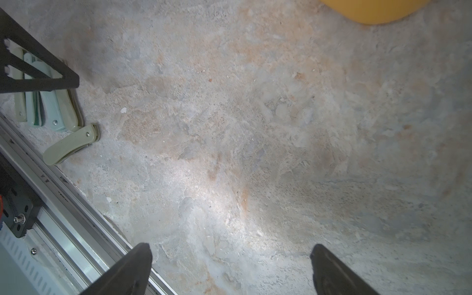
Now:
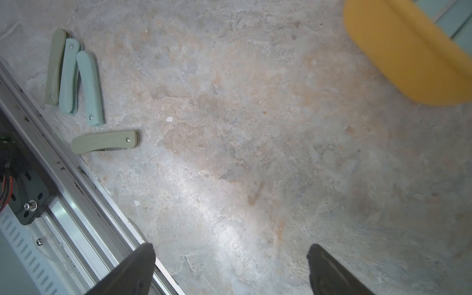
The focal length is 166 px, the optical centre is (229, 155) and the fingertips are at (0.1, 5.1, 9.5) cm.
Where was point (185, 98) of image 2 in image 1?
[134, 85]
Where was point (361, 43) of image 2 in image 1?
out of view
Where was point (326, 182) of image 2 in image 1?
[283, 139]
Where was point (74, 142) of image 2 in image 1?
[46, 152]
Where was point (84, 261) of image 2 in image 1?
[74, 264]
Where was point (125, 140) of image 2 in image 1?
[85, 136]
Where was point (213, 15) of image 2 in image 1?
out of view
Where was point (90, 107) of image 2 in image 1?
[53, 112]
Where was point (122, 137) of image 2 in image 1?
[82, 133]
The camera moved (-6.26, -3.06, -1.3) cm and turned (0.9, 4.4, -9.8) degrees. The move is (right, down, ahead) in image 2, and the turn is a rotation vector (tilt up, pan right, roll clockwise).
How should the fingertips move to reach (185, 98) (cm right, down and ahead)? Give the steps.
Match in image 1: (134, 85)
Lens distortion: small
Corrected for the turn = (134, 85) rotated by (-0.9, -4.4, 9.8) degrees = (131, 68)
Shift in x = 131 − 185 = -54 px
Pixels from centre = 131 − 229 = -98 px
Depth = (focal length × move right − pixels from centre × move ahead) / shift = (166 × (-6.26) − (-98) × (-1.3)) / (-54) = (-1039.16 − 127.4) / (-54) = -1166.56 / (-54) = 21.6 cm
Right of the camera ≈ -5.7 cm
Down from the camera ≈ -7.0 cm
Offset = (right, down, depth) − fingertips = (-5.7, -7.0, 21.6) − (0.1, 5.1, 9.5) = (-5.8, -12.1, 12.1) cm
If I closed now, would that point be between the fingertips? no
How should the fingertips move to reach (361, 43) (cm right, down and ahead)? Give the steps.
Match in image 1: out of view, so can't triangulate
Depth ≈ 15.8 cm
Right of the camera ≈ 12.7 cm
Down from the camera ≈ -10.0 cm
Offset = (right, down, depth) − fingertips = (12.7, -10.0, 15.8) − (0.1, 5.1, 9.5) = (12.6, -15.1, 6.3) cm
If I closed now, would that point be between the fingertips? no
